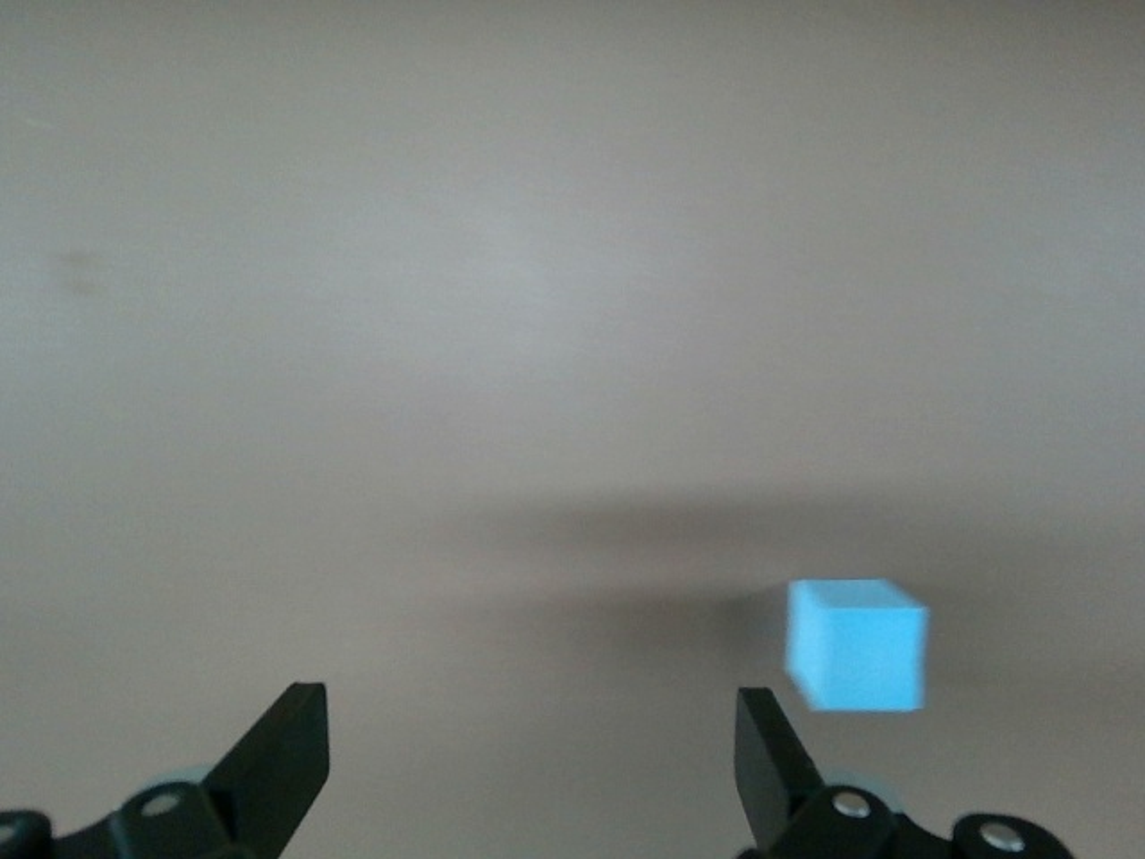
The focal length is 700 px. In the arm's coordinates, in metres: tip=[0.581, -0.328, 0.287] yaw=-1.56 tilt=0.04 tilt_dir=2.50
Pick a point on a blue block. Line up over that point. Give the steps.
Blue block: pixel (856, 630)
Where the gripper would land: (572, 482)
Offset right in the picture ≈ 0.156 m
Offset up in the picture ≈ -0.071 m
Picture right, in the arm's axes = (cos(yaw), sin(yaw)) = (cos(-1.56), sin(-1.56)) = (0.011, -1.000)
Picture up, in the arm's axes = (-sin(yaw), cos(yaw)) = (1.000, 0.011)
Move = offset right * picture right + offset up * picture up = 0.156 * (0.011, -1.000) + (-0.071) * (1.000, 0.011) = (-0.069, -0.157) m
Target = tip + move = (0.581, -0.328) + (-0.069, -0.157) = (0.512, -0.485) m
Length of the move = sqrt((-0.069)^2 + (-0.157)^2) = 0.171 m
Lined up already (within 0.02 m)? 0.171 >= 0.02, so no
